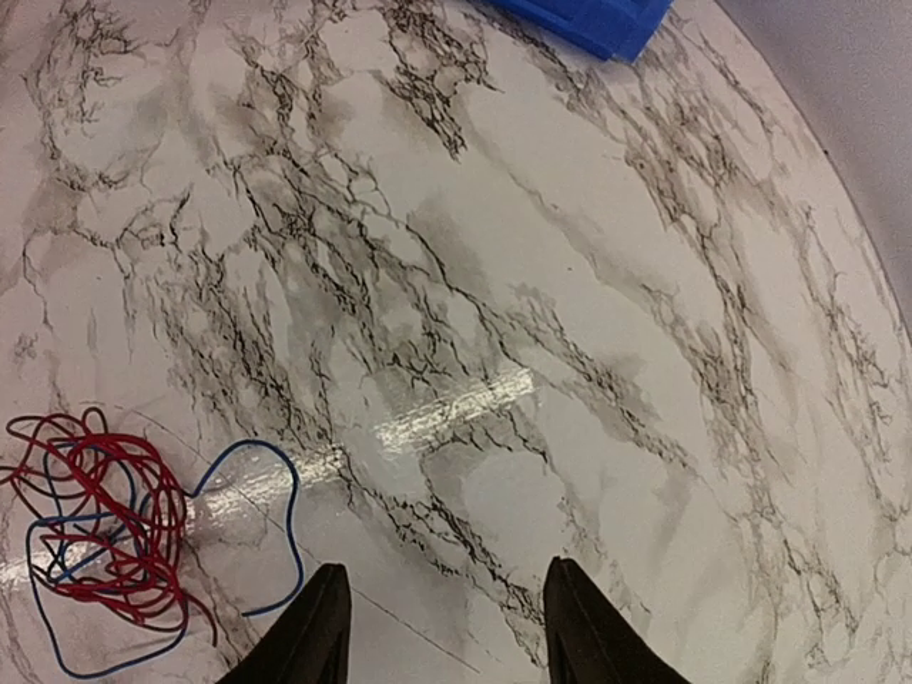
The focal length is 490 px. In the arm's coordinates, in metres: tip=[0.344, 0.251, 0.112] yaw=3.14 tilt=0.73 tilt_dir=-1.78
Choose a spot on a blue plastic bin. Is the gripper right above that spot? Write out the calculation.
Blue plastic bin: pixel (606, 27)
Where the gripper would land: (403, 528)
Offset right in the picture ≈ 0.107 m
Offset up in the picture ≈ 0.256 m
Picture right, in the arm's axes = (cos(yaw), sin(yaw)) = (cos(3.14), sin(3.14)) = (-1.000, 0.002)
Picture up, in the arm's axes = (-sin(yaw), cos(yaw)) = (-0.002, -1.000)
Move = offset right × picture right + offset up × picture up = 0.107 × (-1.000, 0.002) + 0.256 × (-0.002, -1.000) = (-0.108, -0.256) m
Target = tip + move = (0.344, 0.251) + (-0.108, -0.256) = (0.236, -0.005) m
Distance to move = √((-0.108)² + (-0.256)²) = 0.278 m
Lined up (within 0.02 m)? 0.278 ≥ 0.02, so no
